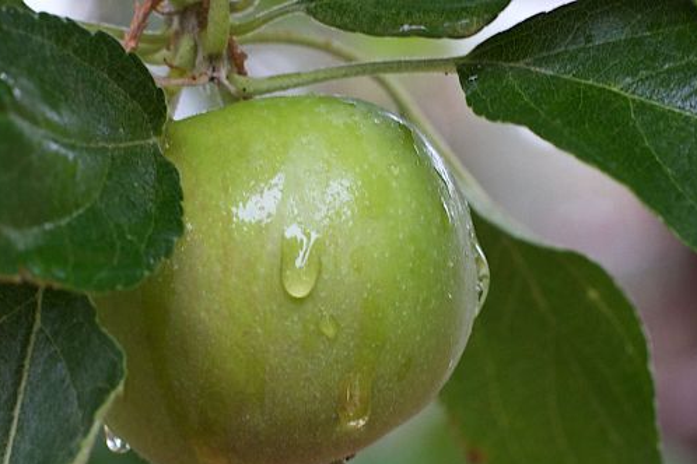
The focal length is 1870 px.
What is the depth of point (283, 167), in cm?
22.3
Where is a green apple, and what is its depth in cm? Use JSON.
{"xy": [293, 295], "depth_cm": 22.0}
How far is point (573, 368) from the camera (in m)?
0.315
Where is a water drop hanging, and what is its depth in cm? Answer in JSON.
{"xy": [300, 262], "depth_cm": 21.9}
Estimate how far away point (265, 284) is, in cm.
22.0
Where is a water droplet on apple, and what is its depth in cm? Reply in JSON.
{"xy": [480, 276], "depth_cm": 25.3}
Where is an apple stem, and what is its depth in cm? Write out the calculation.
Location: (340, 74)
Opposite edges: (234, 85), (458, 60)
Size in pixels = sqrt((458 - 234)^2 + (85 - 60)^2) = 225 px
Actual size: about 2.9 cm
Distance = focal length * actual size / size in pixels = 1870 * 2.9 / 225 = 24.1 cm
